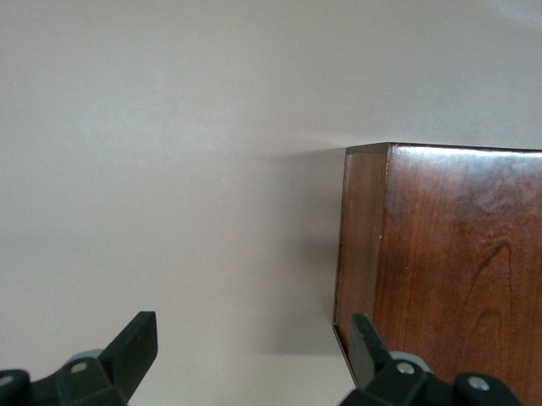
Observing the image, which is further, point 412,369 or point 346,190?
point 346,190

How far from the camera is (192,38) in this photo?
55.5 cm

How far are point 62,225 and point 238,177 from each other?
13.19 inches

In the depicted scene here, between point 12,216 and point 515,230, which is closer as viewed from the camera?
point 515,230

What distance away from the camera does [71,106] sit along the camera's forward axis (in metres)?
0.566

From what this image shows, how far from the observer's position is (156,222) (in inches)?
23.63

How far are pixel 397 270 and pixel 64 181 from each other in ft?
1.875

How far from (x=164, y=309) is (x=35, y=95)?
1.452 ft

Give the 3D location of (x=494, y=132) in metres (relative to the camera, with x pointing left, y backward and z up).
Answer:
(-0.402, -0.593, 0.136)

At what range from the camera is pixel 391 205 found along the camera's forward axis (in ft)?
1.285

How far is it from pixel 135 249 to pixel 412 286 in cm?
47.4

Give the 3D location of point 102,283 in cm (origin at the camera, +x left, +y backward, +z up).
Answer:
(32.1, -61.3, -14.5)

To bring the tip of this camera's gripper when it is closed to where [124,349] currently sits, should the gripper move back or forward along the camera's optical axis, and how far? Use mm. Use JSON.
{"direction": "back", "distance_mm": 47}

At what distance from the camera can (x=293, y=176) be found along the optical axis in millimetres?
594

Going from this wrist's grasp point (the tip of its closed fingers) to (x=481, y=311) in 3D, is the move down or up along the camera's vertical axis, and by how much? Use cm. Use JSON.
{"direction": "down", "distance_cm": 7.2}

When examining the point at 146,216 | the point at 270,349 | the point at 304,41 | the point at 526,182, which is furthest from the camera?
the point at 270,349

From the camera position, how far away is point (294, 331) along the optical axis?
638mm

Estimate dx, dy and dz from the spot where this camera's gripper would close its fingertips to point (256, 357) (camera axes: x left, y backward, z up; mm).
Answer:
(24, -479, -235)

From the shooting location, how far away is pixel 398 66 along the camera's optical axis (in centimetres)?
57.1

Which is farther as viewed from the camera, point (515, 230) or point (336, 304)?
point (336, 304)

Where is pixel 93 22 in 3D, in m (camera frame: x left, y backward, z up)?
(0.303, -0.547, 0.310)

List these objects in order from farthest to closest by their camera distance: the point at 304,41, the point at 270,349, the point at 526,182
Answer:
the point at 270,349 → the point at 304,41 → the point at 526,182

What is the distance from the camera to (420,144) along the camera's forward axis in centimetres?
38.7

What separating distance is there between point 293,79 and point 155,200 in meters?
0.327

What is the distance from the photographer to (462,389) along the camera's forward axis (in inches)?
3.72

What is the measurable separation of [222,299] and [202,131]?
1.027ft

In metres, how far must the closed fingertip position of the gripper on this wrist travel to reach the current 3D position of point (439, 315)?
0.342
